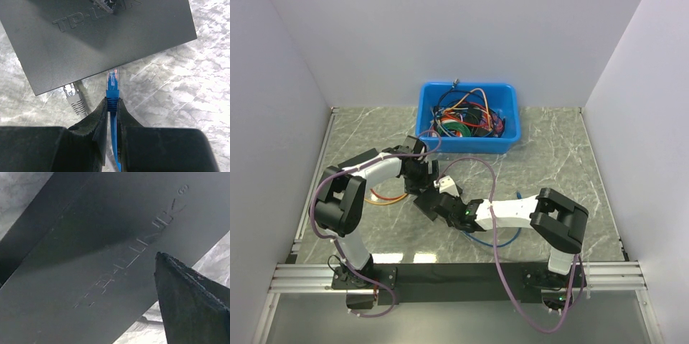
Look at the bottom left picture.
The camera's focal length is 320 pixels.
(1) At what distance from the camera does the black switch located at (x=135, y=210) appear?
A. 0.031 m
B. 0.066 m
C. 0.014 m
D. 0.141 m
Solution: D.
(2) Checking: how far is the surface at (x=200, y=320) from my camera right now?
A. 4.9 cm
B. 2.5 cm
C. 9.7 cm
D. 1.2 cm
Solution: C.
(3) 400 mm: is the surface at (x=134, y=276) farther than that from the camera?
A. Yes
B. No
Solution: B.
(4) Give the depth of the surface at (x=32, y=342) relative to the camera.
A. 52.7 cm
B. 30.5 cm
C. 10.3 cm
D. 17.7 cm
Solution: D.
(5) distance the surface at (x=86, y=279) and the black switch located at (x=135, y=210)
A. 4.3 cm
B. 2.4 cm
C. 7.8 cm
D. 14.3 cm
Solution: A.
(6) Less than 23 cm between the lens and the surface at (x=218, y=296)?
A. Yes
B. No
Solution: A.
